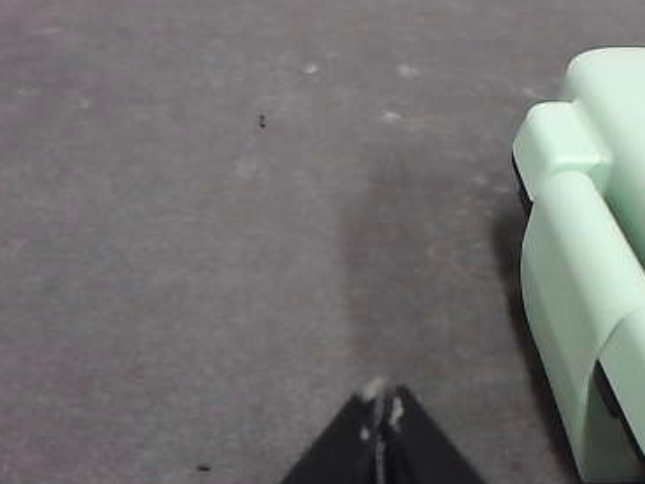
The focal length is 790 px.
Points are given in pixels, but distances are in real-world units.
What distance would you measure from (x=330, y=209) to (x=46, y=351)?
0.14 m

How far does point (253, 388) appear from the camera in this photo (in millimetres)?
287

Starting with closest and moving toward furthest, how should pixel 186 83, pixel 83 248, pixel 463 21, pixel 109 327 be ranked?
pixel 109 327 < pixel 83 248 < pixel 186 83 < pixel 463 21

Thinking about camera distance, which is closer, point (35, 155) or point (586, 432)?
point (586, 432)

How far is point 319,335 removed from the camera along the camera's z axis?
0.31m

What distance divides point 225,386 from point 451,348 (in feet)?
0.28

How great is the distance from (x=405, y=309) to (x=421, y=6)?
386 mm

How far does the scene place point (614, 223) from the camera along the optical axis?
0.809 ft

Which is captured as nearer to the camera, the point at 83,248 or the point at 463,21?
the point at 83,248

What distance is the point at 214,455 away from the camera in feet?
0.86

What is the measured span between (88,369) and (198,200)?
0.12 metres

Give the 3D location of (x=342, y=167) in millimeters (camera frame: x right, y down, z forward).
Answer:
(11, -39, 417)

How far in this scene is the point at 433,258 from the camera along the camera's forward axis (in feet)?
1.15

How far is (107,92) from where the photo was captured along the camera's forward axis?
48.3 centimetres

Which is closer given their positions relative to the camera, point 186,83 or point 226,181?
point 226,181

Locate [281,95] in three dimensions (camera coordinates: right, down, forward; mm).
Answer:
(-25, -90, 487)

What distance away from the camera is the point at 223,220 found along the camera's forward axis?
37.3cm

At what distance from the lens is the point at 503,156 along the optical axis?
0.43m

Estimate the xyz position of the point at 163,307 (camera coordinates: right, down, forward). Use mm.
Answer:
(-62, 26, 321)

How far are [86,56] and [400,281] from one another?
29.7 centimetres

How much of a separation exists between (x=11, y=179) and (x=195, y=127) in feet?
0.33

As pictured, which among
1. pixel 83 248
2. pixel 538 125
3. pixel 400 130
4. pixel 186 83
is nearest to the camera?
pixel 538 125

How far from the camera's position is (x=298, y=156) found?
0.42 metres
